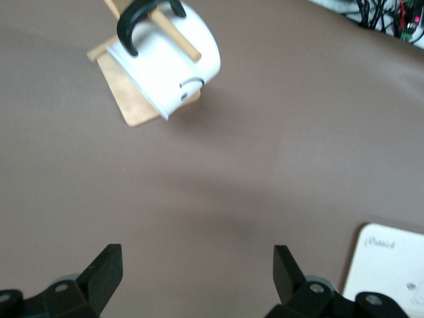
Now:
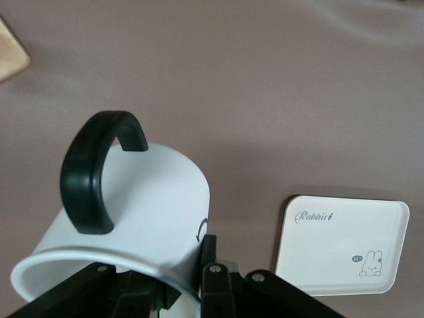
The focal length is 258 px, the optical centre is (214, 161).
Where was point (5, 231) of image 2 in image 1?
[154, 218]
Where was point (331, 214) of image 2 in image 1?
[394, 243]
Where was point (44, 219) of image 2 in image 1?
[182, 213]
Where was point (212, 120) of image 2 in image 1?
[314, 155]
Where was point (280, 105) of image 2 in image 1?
[364, 150]
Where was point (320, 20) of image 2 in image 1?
[401, 90]
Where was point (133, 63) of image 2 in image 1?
[267, 105]
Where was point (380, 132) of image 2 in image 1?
out of view
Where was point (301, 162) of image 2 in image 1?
[374, 197]
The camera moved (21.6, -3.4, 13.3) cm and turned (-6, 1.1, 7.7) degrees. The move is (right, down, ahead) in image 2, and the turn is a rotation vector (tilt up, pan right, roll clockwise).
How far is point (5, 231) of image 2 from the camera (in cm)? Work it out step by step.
Same point in image 1: (154, 218)
Lens distortion: small
Without the rotation = (154, 218) rotated by (6, -1.1, -7.7) degrees = (156, 198)
Disparity in x = 156 - 5 = 151 px
Pixels from centre = 156 - 214 = -58 px
Depth = (focal length * move right - pixels from centre * move ahead) / disparity = (258 * 21.6 - (-58) * 13.3) / 151 = (5572.8 - (-771.4)) / 151 = 6344.2 / 151 = 42.0 cm
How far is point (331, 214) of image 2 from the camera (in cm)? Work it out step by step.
Same point in image 1: (394, 243)
Lens distortion: small
Without the rotation = (394, 243) rotated by (6, -1.1, -7.7) degrees = (390, 190)
Disparity in x = 390 - 331 = 59 px
Pixels from centre = 390 - 214 = 176 px
Depth = (focal length * move right - pixels from centre * move ahead) / disparity = (258 * 21.6 - 176 * 13.3) / 59 = (5572.8 - 2340.8) / 59 = 3232 / 59 = 54.8 cm
